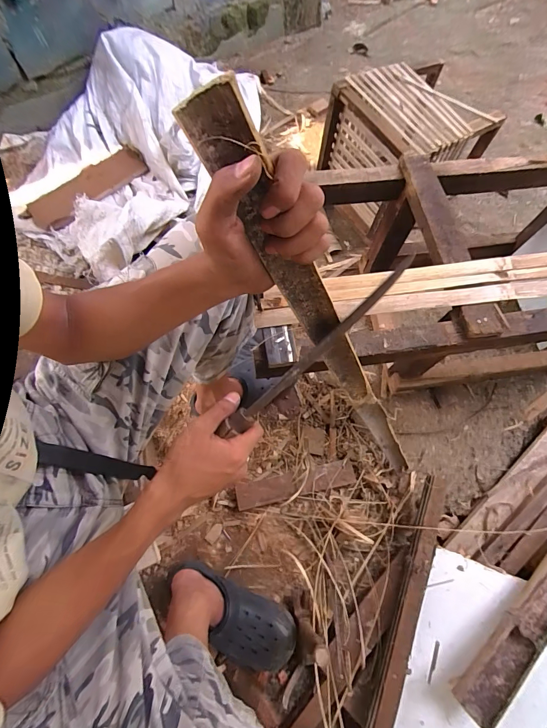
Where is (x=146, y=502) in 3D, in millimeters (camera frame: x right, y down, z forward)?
(-123, 135, 340)

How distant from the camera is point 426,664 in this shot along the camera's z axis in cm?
65.9

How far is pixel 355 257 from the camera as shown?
106.9cm

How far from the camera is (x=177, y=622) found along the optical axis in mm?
601

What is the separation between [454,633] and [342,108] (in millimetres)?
1267

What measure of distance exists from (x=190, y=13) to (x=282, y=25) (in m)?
0.415

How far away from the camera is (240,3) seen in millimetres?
1328

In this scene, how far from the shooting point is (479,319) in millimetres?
588

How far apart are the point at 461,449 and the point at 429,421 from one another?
0.098m

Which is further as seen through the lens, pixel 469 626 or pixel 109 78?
pixel 109 78

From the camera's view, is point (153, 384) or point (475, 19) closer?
point (153, 384)

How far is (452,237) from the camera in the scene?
66.0 cm

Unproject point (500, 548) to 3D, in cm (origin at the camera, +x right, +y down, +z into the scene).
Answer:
(48.1, 39.3, 74.3)

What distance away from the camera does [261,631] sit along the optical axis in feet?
2.183

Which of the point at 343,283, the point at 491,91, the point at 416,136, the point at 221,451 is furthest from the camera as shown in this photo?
the point at 491,91

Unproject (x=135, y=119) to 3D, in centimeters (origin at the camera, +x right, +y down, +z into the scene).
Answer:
(-43.0, -76.3, 108.9)

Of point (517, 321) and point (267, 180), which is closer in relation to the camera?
point (267, 180)

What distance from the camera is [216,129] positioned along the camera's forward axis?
0.211m

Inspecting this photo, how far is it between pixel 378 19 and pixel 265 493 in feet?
6.856

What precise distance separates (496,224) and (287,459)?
39.45 inches

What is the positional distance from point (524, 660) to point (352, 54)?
200.9cm

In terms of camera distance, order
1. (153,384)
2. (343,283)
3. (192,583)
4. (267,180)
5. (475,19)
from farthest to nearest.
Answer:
(475,19), (192,583), (343,283), (153,384), (267,180)

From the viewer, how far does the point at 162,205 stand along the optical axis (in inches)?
36.05
